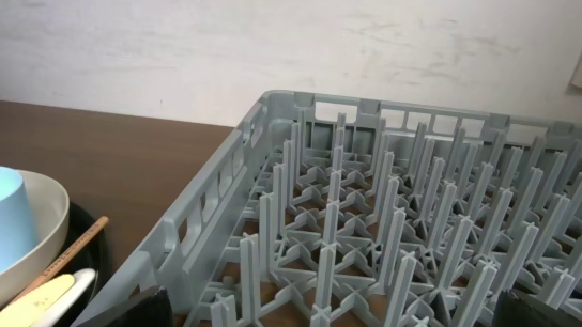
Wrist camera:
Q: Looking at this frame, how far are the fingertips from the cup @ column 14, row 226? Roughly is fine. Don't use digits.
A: thirty centimetres
